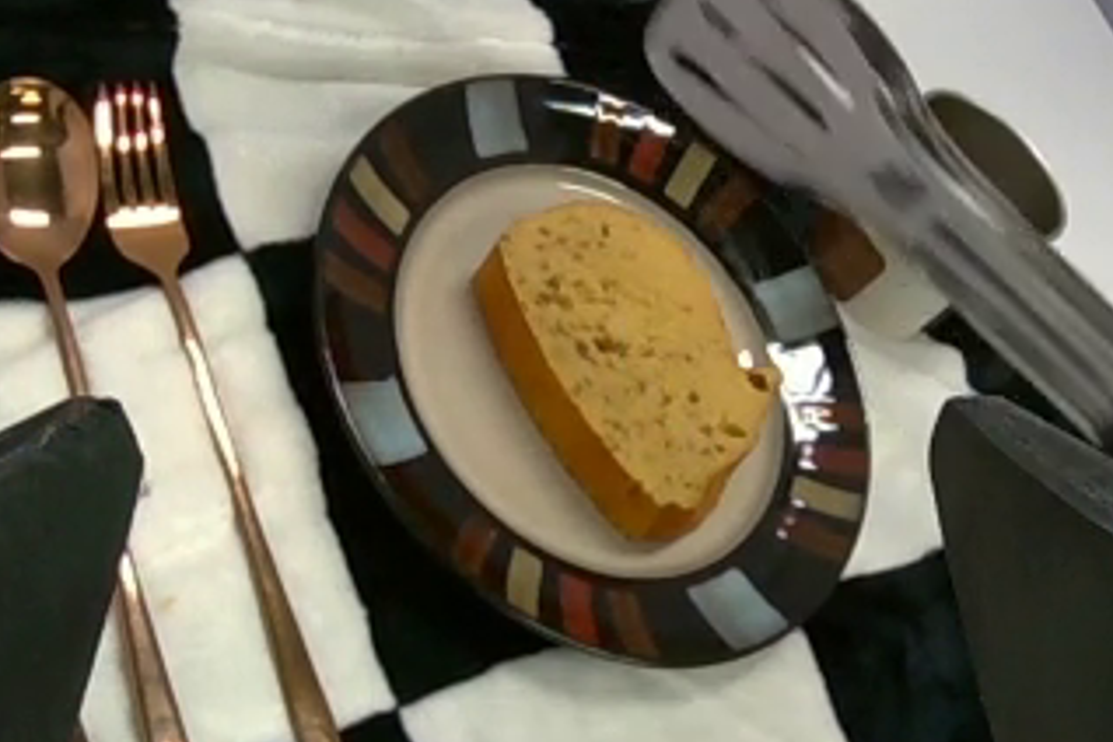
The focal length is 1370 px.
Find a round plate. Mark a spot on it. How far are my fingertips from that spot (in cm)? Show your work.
Where the fingertips would meet: pixel (526, 424), depth ≈ 14.9 cm
Round plate: pixel (481, 152), depth ≈ 49.3 cm
Forward = object depth - fingertip depth = 49.3 - 14.9 = 34.4 cm
Right of the fingertips ≈ -3.0 cm
Down from the fingertips ≈ -6.0 cm
Total distance = √(forward² + right² + down²) = √(34.4² + (-3.0)² + (-6.0)²) = 35.0 cm
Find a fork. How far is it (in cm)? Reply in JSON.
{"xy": [145, 229], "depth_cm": 41.7}
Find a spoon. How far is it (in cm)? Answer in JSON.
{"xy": [29, 148], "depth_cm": 39.1}
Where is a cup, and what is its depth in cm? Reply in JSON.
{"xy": [876, 288], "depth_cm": 56.3}
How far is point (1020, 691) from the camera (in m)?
0.12
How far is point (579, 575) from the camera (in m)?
0.43
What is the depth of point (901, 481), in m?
0.54
